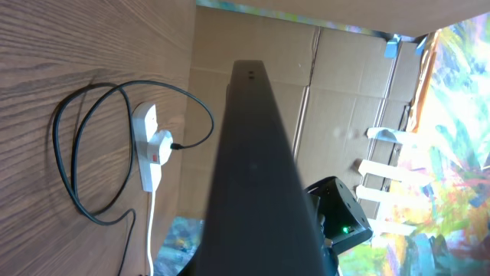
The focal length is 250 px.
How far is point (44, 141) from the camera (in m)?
0.237
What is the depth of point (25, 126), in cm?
21.3
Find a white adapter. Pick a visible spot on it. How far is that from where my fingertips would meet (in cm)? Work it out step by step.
Where the fingertips would meet: pixel (243, 226), depth ~ 9.5 cm
White adapter: pixel (154, 142), depth ~ 46.8 cm
Ahead = object depth - fingertip depth = 46.8 - 9.5 = 37.3 cm
Right of the fingertips ~ -17.1 cm
Down from the fingertips ~ -2.7 cm
Distance = sqrt(ahead**2 + right**2 + down**2) = sqrt(37.3**2 + (-17.1)**2 + (-2.7)**2) = 41.1 cm
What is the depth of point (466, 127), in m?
1.009
